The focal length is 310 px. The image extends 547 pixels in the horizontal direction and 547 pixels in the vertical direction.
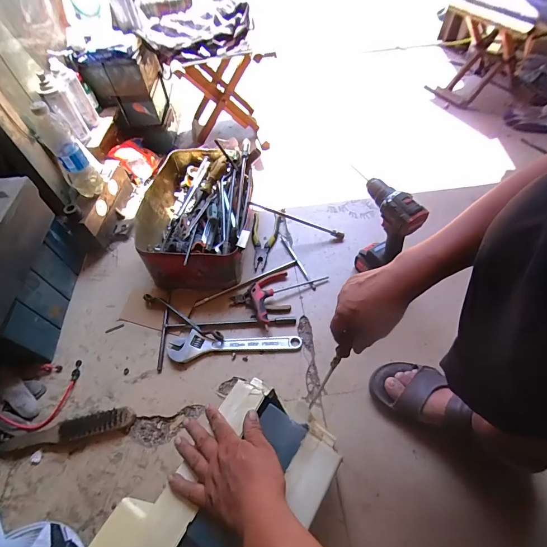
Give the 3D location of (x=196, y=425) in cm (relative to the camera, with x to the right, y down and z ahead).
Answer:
(-11.5, 22.5, 46.6)

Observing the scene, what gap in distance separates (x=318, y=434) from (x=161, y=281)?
0.506 metres

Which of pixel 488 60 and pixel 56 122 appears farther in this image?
pixel 488 60

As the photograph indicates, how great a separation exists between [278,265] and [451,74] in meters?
1.650

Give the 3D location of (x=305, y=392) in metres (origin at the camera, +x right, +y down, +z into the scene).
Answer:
(0.065, 0.242, 0.640)

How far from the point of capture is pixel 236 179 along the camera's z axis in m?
0.877

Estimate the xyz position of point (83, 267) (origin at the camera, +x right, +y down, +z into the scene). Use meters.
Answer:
(-0.511, -0.016, 0.843)

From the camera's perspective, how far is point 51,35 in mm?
868

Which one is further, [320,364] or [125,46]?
[125,46]

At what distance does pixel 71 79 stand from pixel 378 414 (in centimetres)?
108.7

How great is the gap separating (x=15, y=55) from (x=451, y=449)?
124.2 cm

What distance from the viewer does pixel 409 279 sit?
401 millimetres

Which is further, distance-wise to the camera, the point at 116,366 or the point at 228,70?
the point at 228,70

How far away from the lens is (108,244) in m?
0.845

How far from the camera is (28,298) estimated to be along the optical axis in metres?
0.664

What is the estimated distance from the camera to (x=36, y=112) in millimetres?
655

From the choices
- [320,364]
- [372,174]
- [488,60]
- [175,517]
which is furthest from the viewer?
[372,174]

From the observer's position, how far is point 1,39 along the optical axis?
0.692 metres

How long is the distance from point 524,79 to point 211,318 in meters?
1.636

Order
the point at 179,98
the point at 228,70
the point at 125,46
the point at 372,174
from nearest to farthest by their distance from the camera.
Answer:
1. the point at 125,46
2. the point at 228,70
3. the point at 179,98
4. the point at 372,174

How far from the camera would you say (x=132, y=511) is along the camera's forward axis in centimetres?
41.9

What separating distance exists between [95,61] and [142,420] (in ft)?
3.112

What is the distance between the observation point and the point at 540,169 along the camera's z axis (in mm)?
354
